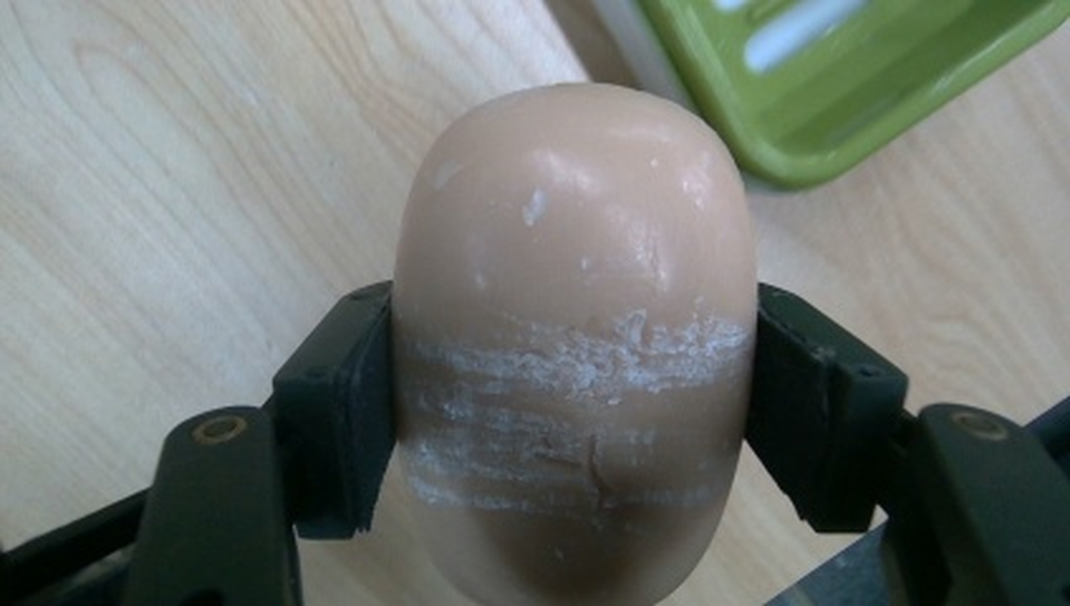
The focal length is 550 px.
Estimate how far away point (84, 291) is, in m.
0.144
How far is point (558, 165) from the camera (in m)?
0.072
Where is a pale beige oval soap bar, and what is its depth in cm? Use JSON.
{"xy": [574, 276], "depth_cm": 7.2}
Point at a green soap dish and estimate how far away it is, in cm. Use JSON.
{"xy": [811, 77], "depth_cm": 13.7}
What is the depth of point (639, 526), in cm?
8.1
